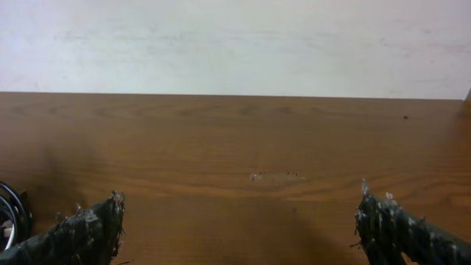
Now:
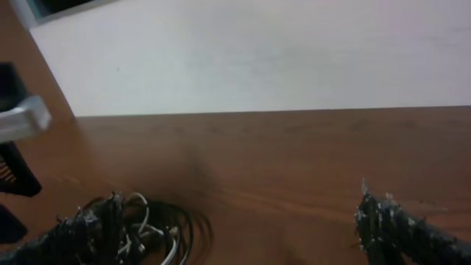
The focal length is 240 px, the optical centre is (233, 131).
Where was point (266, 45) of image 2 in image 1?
[162, 23]
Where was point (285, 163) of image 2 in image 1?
[177, 146]
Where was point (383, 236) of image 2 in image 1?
on the gripper
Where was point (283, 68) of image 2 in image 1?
[180, 50]
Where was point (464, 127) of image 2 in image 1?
[321, 114]
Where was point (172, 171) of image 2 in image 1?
[39, 159]
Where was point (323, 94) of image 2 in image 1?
[218, 80]
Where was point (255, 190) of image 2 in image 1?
[143, 174]
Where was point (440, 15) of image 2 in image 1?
[309, 21]
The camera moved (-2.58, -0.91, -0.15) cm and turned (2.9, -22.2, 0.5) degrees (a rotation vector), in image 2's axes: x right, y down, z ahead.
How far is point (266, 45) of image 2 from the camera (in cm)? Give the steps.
Match in image 1: (162, 23)
Lens distortion: small
Without the rotation = (162, 23) rotated by (-2.9, 22.2, -0.5) degrees = (257, 41)
Disparity in x = 257 - 266 = -9 px, too small to triangulate
Depth by eye ≈ 57.4 cm
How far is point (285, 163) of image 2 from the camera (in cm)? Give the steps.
Match in image 1: (177, 146)
Lens distortion: small
Without the rotation = (177, 146) rotated by (-2.9, 22.2, -0.5) degrees = (271, 158)
Disparity in x = 271 - 285 = -14 px
Pixels from centre = 271 - 233 = 38 px
Depth = (focal length * move right - pixels from centre * move ahead) / disparity = (240 * (-2.58) - 38 * (-0.15)) / (-14) = (-619.2 - (-5.7)) / (-14) = -613.5 / (-14) = 43.8 cm
